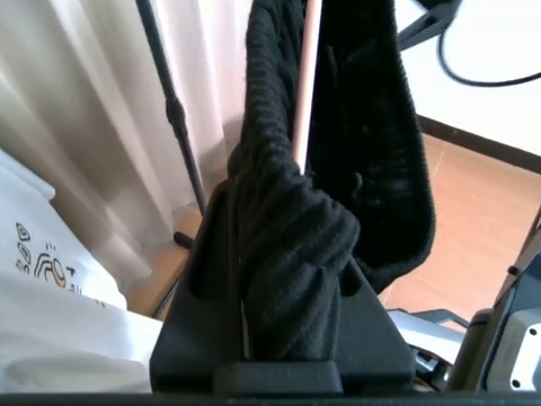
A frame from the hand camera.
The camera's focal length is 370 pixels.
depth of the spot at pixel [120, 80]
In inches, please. About 32.7 in.
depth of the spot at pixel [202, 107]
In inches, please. About 45.8 in.
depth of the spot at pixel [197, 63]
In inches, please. About 40.4 in.
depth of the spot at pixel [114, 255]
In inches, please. About 43.3 in.
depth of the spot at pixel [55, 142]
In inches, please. About 29.2 in.
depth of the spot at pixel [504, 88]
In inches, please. About 54.0 in.
